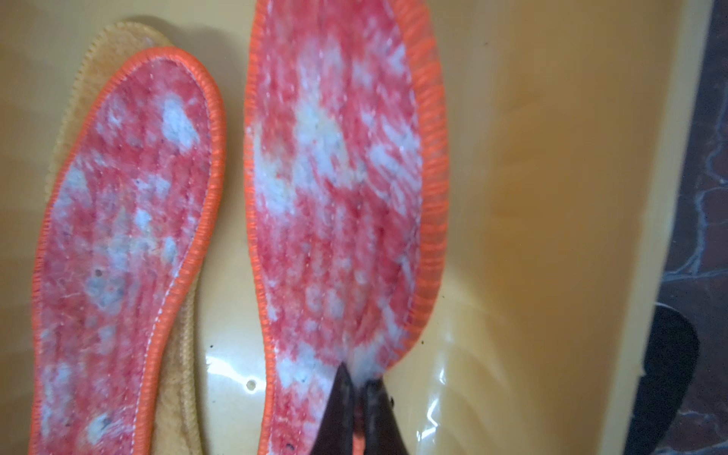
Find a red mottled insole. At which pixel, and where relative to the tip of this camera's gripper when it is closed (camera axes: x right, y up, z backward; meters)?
(335, 177), offset (-0.006, 0.063, 0.027)

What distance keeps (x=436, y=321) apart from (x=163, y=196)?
0.142 meters

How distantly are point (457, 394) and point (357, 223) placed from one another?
4.53 inches

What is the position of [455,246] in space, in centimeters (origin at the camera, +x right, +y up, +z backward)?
(5.2, -0.9, -13.2)

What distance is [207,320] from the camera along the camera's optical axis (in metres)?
0.133

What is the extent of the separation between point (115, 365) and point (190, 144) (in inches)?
4.01

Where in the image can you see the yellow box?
(531,196)

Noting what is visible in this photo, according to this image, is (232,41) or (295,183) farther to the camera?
(232,41)

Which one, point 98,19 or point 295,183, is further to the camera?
point 98,19

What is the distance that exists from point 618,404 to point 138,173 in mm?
185

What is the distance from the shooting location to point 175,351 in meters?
0.126

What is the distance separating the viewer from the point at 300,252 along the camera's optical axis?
0.086m

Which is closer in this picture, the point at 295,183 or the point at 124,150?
the point at 295,183

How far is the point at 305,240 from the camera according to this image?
0.083 meters

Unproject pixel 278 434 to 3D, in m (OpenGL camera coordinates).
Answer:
(-0.036, -0.090, -0.120)

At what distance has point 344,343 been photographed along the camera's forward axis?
8.6 cm

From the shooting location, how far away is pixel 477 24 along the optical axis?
121 mm

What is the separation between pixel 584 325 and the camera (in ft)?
0.252

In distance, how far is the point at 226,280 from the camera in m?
0.131
